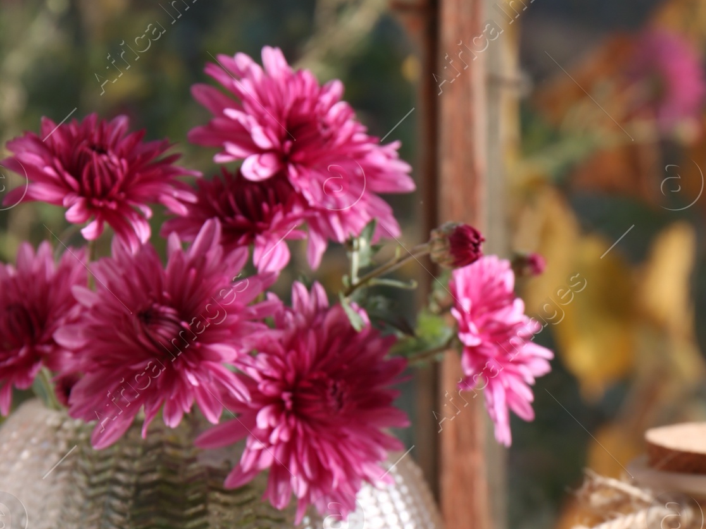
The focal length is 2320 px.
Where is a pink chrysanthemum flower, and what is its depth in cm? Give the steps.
Position in the image: (314, 407)
Edge pixels: (299, 519), (321, 286)
Size in pixels = sqrt((321 - 299)^2 + (519 - 286)^2) = 234 px
True size: about 6.3 cm
Distance from the camera = focal length * true size / size in pixels = 2320 * 6.3 / 234 = 62.5 cm
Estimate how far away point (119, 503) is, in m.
0.64
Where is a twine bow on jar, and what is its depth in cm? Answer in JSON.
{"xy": [660, 527], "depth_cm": 67.4}
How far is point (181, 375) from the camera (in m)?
0.61
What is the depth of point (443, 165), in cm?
81.5
